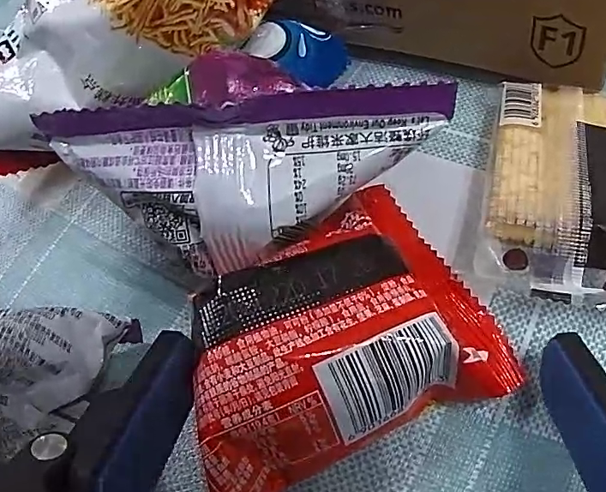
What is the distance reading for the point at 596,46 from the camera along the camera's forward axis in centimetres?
15.2

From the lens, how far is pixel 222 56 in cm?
13.3

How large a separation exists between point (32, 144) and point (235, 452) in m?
0.10

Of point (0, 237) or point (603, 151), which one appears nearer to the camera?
point (603, 151)

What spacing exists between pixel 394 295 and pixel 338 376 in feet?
0.08

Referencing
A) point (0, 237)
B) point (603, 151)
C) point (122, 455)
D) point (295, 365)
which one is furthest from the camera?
point (0, 237)

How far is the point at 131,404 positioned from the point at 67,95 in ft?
0.28

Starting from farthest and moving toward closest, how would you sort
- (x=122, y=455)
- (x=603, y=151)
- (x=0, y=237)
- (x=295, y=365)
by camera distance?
(x=0, y=237), (x=603, y=151), (x=295, y=365), (x=122, y=455)

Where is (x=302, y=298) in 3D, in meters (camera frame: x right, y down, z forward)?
(0.000, 0.012, 0.117)

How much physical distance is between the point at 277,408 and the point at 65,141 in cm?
8.3

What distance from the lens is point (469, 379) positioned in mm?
120

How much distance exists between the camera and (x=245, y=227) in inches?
4.78

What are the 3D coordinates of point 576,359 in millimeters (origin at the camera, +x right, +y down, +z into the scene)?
(58, 26, 100)

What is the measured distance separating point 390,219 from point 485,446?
66mm

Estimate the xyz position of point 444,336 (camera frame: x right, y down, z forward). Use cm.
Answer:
(3.2, 2.1, 11.5)

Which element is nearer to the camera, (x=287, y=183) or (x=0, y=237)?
(x=287, y=183)

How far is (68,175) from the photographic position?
0.22 m

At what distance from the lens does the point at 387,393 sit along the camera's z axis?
0.369ft

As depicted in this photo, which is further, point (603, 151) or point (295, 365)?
point (603, 151)

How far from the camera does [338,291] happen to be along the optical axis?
11.9 centimetres

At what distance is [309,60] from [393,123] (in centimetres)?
9.3

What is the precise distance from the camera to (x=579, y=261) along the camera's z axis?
0.13 m

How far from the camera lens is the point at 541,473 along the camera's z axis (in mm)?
117
